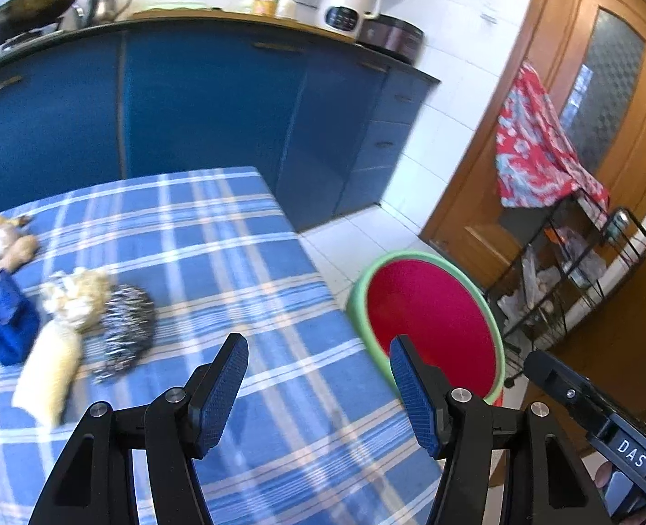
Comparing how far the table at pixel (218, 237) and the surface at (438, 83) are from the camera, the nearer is the table at pixel (218, 237).
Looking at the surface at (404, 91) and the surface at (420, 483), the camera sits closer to the surface at (420, 483).
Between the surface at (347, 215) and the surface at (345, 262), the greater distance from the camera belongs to the surface at (347, 215).
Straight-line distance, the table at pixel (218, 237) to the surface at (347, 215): 1151 mm.
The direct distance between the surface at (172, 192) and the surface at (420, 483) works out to 425 mm.
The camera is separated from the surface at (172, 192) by 333 mm.
